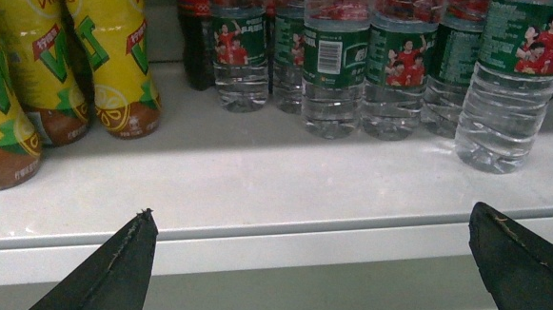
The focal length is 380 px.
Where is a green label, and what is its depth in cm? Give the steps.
Pixel: (526, 37)
Opposite edges: (521, 72), (529, 4)
Size in the image = sqrt((529 - 521)^2 + (72 - 4)^2) = 68 px
Actual size ≈ 5.0 cm
Depth = focal length * actual size / size in the image = 380 * 5.0 / 68 = 27.9 cm
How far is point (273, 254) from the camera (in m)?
0.293
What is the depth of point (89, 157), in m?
0.376
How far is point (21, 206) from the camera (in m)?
0.314
